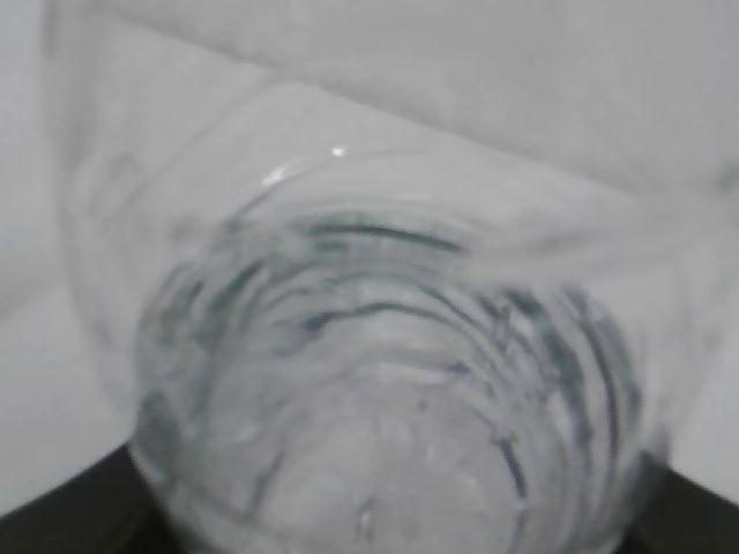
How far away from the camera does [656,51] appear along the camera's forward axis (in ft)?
1.206

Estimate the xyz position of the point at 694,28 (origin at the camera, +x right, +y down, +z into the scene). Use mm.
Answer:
(200, -142, 355)

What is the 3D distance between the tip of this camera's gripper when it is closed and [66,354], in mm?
203

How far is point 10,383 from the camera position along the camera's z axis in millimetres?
251

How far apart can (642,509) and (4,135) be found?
0.444 metres

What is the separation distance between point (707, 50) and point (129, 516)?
40.9 cm

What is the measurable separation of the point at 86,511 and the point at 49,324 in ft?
0.808

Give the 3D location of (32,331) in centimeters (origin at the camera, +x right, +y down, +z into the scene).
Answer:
(-16.3, 3.6, 27.5)

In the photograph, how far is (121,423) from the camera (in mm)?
241

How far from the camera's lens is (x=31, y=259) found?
12.34 inches

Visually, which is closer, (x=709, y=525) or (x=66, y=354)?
(x=709, y=525)

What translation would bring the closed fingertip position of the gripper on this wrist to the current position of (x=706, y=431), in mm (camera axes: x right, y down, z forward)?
(156, 56, 143)

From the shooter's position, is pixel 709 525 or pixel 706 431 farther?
pixel 706 431

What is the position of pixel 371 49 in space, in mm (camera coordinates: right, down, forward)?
(-1, -129, 354)

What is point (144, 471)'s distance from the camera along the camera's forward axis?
7.9 centimetres

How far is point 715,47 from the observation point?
0.355 metres

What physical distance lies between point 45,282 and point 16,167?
0.121m

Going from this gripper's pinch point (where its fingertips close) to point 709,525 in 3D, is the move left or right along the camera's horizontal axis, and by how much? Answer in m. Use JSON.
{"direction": "right", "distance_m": 0.039}

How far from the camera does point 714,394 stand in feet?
0.926

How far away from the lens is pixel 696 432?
0.866ft

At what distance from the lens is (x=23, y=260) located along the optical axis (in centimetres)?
31.2

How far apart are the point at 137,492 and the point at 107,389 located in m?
0.205
